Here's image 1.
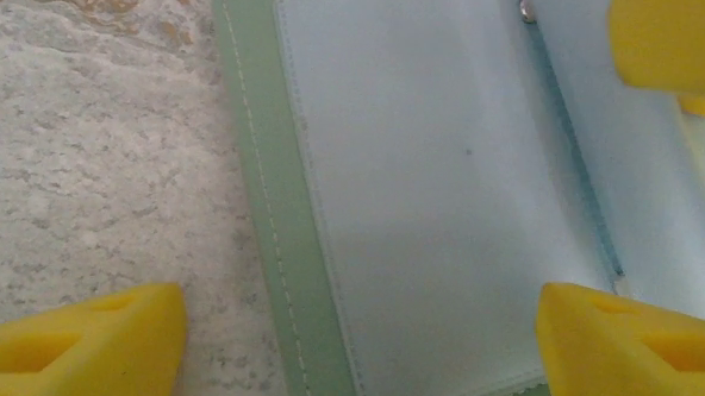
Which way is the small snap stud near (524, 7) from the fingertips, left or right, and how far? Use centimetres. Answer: right by 4 cm
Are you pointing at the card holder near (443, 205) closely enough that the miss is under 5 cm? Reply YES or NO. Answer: YES
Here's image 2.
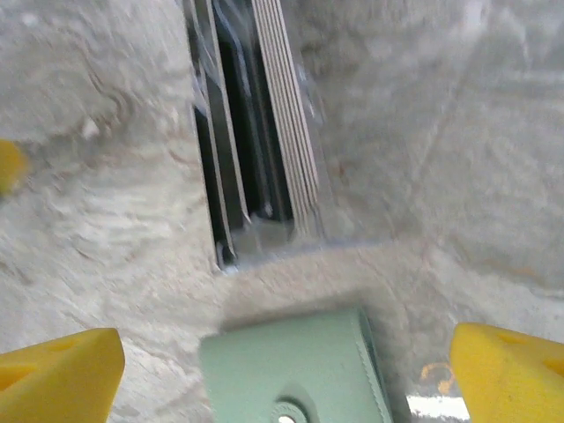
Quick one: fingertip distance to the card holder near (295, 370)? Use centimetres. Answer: 10 cm
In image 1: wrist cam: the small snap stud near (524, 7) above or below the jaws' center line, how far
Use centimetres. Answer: up by 5 cm
